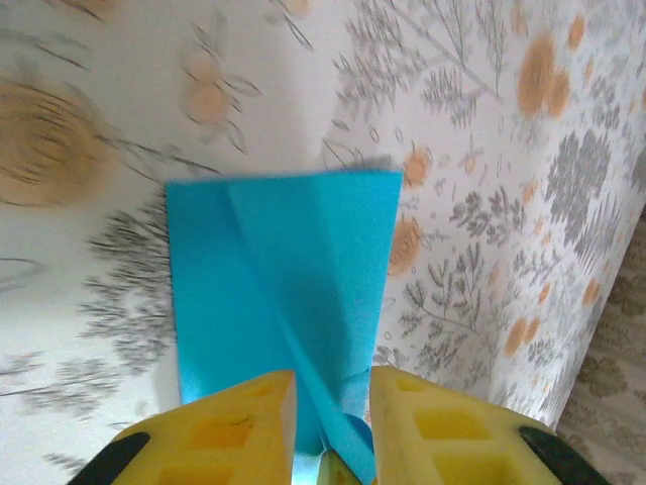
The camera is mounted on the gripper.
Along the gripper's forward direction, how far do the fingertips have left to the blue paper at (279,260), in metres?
0.055
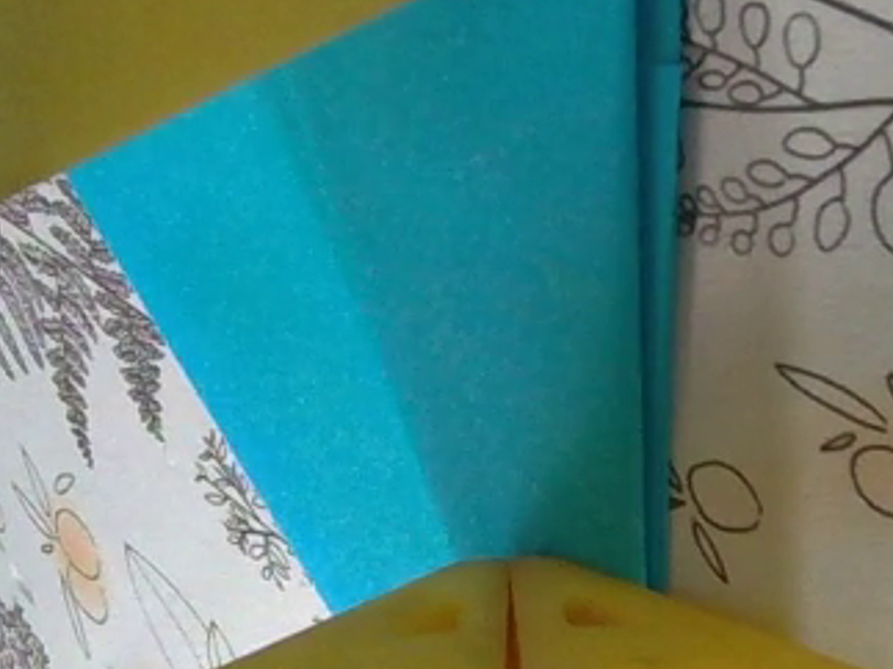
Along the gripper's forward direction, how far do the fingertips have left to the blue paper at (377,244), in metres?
0.012
